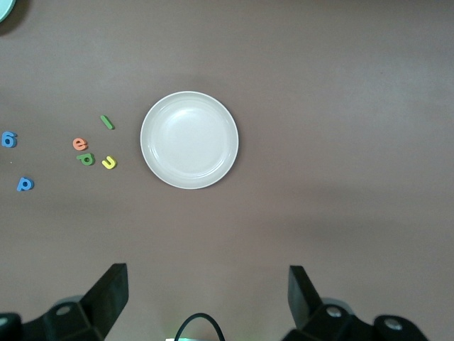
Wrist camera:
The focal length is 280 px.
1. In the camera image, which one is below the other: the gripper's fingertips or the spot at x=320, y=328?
The spot at x=320, y=328
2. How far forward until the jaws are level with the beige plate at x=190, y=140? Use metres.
0.426 metres
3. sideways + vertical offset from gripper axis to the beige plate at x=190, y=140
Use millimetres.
Left: 66 millimetres; up: 77 millimetres
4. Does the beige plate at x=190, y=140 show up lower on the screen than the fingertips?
No
